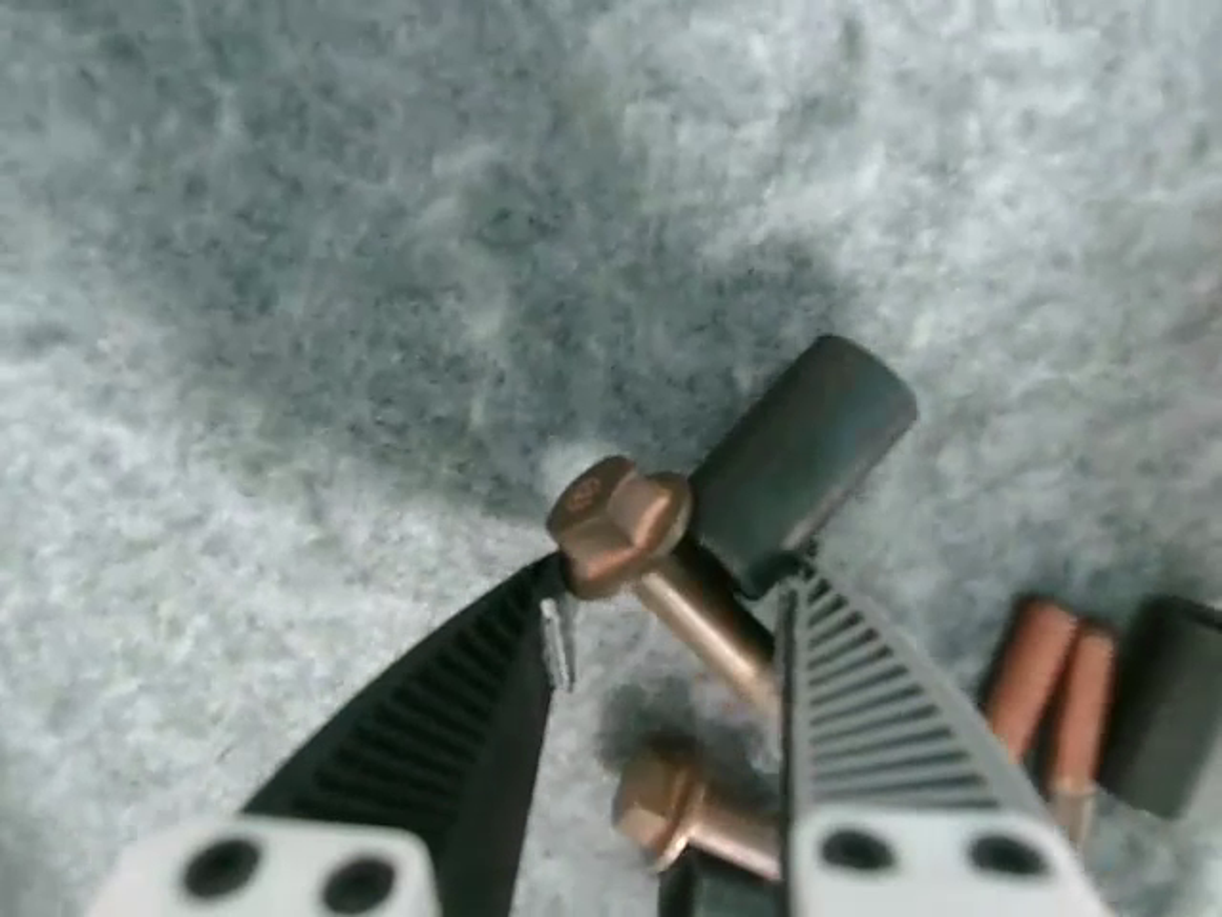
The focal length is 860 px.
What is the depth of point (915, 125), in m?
0.121
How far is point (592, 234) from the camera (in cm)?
11.7
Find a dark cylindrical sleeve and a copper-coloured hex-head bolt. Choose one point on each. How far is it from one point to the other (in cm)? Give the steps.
Dark cylindrical sleeve: at (804, 453), depth ≈ 11.5 cm
Copper-coloured hex-head bolt: at (619, 526), depth ≈ 10.1 cm
Gap across the image ≈ 2.6 cm
Depth gap = 11.5 − 10.1 = 1.4 cm
Total distance = √(gap across the image² + depth gap²) = √(2.6² + 1.4²) = 3.0 cm
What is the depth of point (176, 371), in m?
0.112
